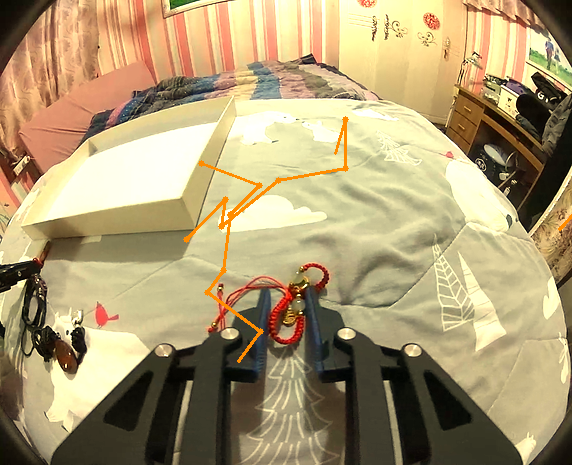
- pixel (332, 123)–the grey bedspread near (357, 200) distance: 154 millimetres
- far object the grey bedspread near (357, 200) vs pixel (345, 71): pixel (345, 71)
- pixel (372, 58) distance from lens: 1539 millimetres
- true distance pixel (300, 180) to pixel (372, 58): 2330 millimetres
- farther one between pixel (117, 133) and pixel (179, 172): pixel (117, 133)
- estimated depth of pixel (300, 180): 193 millimetres
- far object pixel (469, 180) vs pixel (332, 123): pixel (332, 123)
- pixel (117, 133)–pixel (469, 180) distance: 554 millimetres
